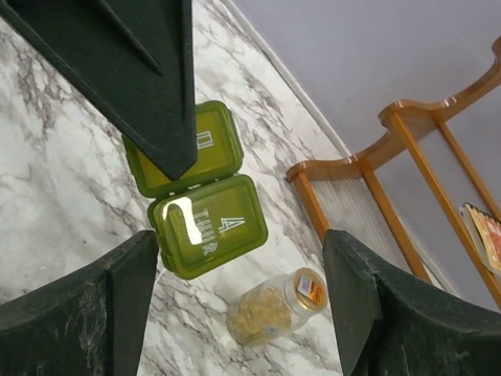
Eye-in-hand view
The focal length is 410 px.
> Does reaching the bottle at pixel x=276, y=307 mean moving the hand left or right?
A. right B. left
A
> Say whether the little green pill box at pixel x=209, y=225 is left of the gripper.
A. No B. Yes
B
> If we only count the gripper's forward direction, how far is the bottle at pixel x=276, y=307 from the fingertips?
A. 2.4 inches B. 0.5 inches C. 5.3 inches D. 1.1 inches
A
